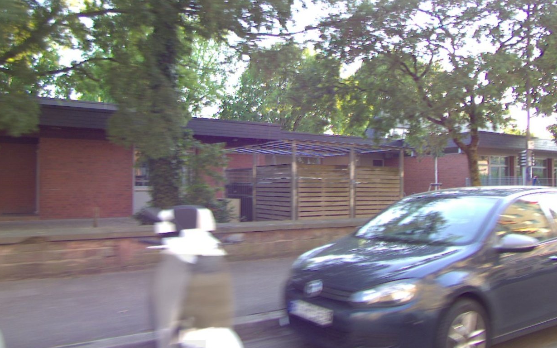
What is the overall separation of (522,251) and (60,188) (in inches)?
602

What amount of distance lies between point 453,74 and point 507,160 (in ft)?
61.8

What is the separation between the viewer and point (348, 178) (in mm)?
12531

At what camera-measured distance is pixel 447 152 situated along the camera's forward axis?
81.4ft

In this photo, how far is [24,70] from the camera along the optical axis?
790cm

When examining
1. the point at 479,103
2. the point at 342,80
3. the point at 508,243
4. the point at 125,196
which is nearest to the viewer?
the point at 508,243

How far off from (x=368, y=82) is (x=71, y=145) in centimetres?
1071

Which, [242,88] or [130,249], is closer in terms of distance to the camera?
[130,249]

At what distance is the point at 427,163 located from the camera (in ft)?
84.9

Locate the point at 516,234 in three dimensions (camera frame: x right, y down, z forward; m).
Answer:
(1.95, 0.48, 3.85)

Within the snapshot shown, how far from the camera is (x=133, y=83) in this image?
8.36 m

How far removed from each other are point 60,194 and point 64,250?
35.3 feet

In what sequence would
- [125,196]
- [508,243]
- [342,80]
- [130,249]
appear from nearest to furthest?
[508,243] < [130,249] < [342,80] < [125,196]

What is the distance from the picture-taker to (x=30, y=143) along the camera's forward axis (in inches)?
694

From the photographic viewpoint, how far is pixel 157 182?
10862mm

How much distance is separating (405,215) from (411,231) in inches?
13.1

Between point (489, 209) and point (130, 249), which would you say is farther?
point (130, 249)

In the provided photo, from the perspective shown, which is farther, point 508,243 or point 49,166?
point 49,166

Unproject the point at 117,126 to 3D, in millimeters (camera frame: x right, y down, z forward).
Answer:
(-2943, -826, 7880)

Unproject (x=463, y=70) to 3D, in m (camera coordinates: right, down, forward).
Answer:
(3.96, -2.15, 10.06)

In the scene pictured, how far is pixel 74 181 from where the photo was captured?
15.8 m

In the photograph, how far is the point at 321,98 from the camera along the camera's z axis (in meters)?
14.0

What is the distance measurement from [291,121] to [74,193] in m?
34.3
